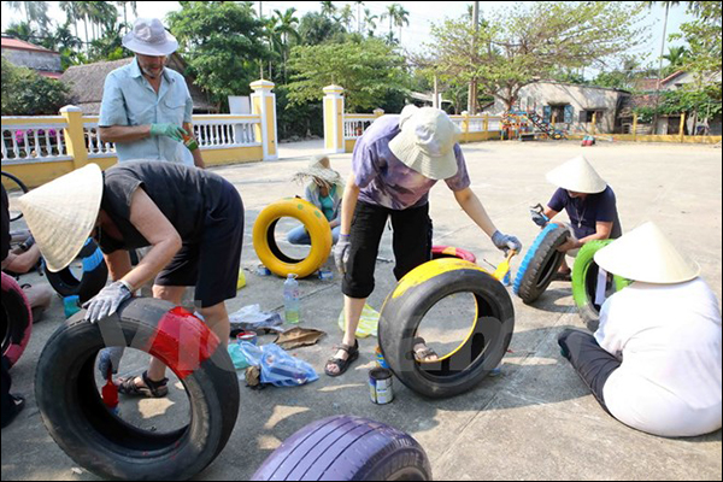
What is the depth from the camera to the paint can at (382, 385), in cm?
269.5
